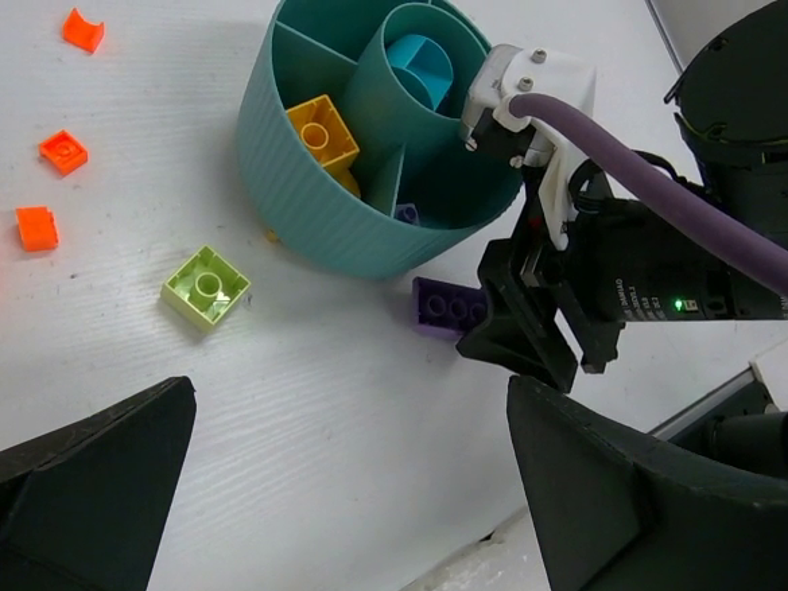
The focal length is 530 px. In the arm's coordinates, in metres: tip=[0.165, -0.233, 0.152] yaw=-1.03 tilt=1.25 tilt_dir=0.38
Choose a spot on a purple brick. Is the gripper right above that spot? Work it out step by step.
Purple brick: pixel (449, 310)
Spot straight below the gripper: (234, 442)
Offset right in the image ~ 0.119 m
Offset up in the image ~ 0.082 m
Image right, in the arm's axes = (cos(yaw), sin(yaw)) = (cos(-1.03), sin(-1.03)) = (0.515, -0.857)
Image up, in the arm's axes = (-sin(yaw), cos(yaw)) = (0.857, 0.515)
Move = offset right * image right + offset up * image up = 0.119 * (0.515, -0.857) + 0.082 * (0.857, 0.515) = (0.132, -0.060) m
Target = tip + move = (0.165, -0.233) + (0.132, -0.060) = (0.297, -0.293) m
Distance to move = sqrt(0.132**2 + (-0.060)**2) = 0.145 m
Lined up (within 0.02 m)? 0.145 >= 0.02, so no
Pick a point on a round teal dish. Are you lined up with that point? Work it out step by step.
Round teal dish: pixel (434, 160)
Spot straight below the gripper: (234, 442)
Offset right in the image ~ 0.073 m
Offset up in the image ~ 0.137 m
Image right, in the arm's axes = (cos(yaw), sin(yaw)) = (cos(-1.03), sin(-1.03)) = (0.515, -0.857)
Image up, in the arm's axes = (-sin(yaw), cos(yaw)) = (0.857, 0.515)
Move = offset right * image right + offset up * image up = 0.073 * (0.515, -0.857) + 0.137 * (0.857, 0.515) = (0.155, 0.008) m
Target = tip + move = (0.165, -0.233) + (0.155, 0.008) = (0.320, -0.225) m
Distance to move = sqrt(0.155**2 + 0.008**2) = 0.155 m
Lined up (within 0.02 m)? 0.155 >= 0.02, so no
